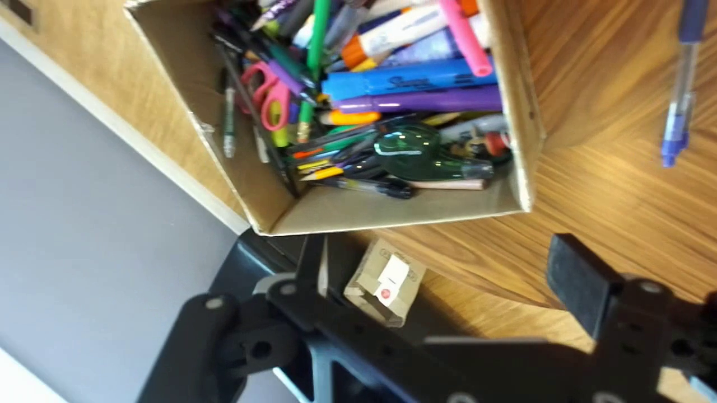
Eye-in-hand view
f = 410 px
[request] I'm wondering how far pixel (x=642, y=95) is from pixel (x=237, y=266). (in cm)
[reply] 142.8 cm
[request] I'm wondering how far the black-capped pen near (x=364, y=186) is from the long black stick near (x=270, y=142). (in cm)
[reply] 9.3 cm
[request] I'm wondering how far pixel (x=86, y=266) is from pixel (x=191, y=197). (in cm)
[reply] 55.3 cm
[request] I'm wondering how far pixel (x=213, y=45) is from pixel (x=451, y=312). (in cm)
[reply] 149.7 cm
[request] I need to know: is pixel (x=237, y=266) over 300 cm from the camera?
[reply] no
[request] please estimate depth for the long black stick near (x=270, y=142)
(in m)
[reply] 0.362 m
